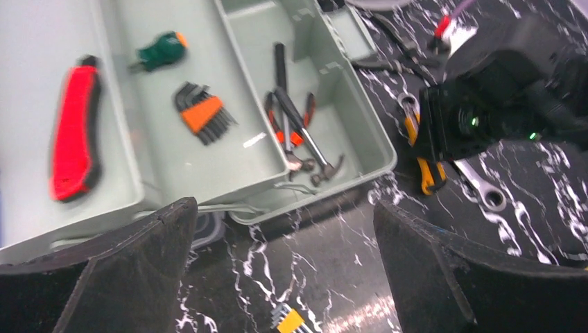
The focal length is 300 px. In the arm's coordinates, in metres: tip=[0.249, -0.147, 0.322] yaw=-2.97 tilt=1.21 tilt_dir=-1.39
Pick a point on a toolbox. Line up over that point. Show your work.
Toolbox: pixel (162, 168)
Going straight down, the gripper lands at: (289, 249)
Gap right in the image ≈ -0.147 m
Gap up in the image ≈ 0.082 m
Image right, in the arm's axes = (cos(yaw), sin(yaw)) = (cos(-2.97), sin(-2.97)) = (-0.985, -0.171)
Image up, in the arm's axes = (-sin(yaw), cos(yaw)) = (0.171, -0.985)
Move = gap right × image right + gap up × image up = -0.147 × (-0.985, -0.171) + 0.082 × (0.171, -0.985) = (0.159, -0.056) m
Goal = tip + move = (0.249, -0.147) + (0.159, -0.056) = (0.408, -0.203) m
Distance to move = √(0.159² + (-0.056)²) = 0.169 m
Lined up to begin with (within 0.02 m)? 0.169 ≥ 0.02, so no
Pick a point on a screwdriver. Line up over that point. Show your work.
Screwdriver: pixel (164, 52)
Going straight down, the gripper lands at: (289, 249)
Gap right in the image ≈ -0.156 m
Gap up in the image ≈ 0.227 m
Image right, in the arm's axes = (cos(yaw), sin(yaw)) = (cos(-2.97), sin(-2.97)) = (-0.985, -0.171)
Image up, in the arm's axes = (-sin(yaw), cos(yaw)) = (0.171, -0.985)
Move = gap right × image right + gap up × image up = -0.156 × (-0.985, -0.171) + 0.227 × (0.171, -0.985) = (0.192, -0.197) m
Goal = tip + move = (0.249, -0.147) + (0.192, -0.197) = (0.441, -0.344) m
Distance to move = √(0.192² + (-0.197)²) = 0.275 m
Lined up to begin with (within 0.02 m)? 0.275 ≥ 0.02, so no
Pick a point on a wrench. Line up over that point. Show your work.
Wrench: pixel (491, 195)
Going straight down, the gripper lands at: (289, 249)
Gap right in the image ≈ 0.311 m
Gap up in the image ≈ 0.079 m
Image right, in the arm's axes = (cos(yaw), sin(yaw)) = (cos(-2.97), sin(-2.97)) = (-0.985, -0.171)
Image up, in the arm's axes = (-sin(yaw), cos(yaw)) = (0.171, -0.985)
Move = gap right × image right + gap up × image up = 0.311 × (-0.985, -0.171) + 0.079 × (0.171, -0.985) = (-0.293, -0.131) m
Goal = tip + move = (0.249, -0.147) + (-0.293, -0.131) = (-0.044, -0.278) m
Distance to move = √((-0.293)² + (-0.131)²) = 0.321 m
Lined up to begin with (within 0.02 m)? 0.321 ≥ 0.02, so no
